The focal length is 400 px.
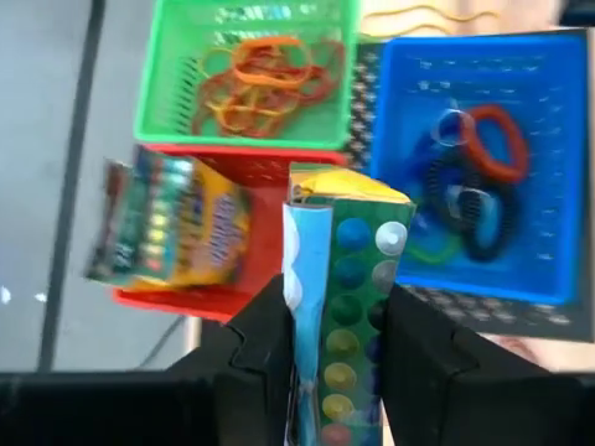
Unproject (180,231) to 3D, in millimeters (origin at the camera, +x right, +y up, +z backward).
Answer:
(-66, -5, -225)

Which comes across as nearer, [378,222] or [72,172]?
[378,222]

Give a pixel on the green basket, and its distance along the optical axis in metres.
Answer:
(248, 68), 0.315 metres

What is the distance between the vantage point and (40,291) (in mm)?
1510

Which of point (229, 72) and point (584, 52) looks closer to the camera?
point (584, 52)

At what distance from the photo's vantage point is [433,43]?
249 millimetres

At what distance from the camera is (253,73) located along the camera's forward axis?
1.026 ft

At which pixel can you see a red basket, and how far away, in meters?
[265, 167], 0.285 meters

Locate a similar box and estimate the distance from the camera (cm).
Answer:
(170, 229), 21.9 cm

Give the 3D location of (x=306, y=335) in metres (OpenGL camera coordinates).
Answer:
(0.002, -0.022, -0.079)

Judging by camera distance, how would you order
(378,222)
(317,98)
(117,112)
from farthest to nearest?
(117,112) > (317,98) > (378,222)

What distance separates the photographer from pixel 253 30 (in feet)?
1.03

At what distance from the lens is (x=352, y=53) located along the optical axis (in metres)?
0.26

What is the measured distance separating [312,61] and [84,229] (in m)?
1.46

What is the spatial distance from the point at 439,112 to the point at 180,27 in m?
0.21

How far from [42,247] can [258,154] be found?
1603 mm

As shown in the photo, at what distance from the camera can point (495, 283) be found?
240mm

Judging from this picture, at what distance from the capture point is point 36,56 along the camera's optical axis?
1.70 metres

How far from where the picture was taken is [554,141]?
239 millimetres

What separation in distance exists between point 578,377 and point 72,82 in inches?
76.70
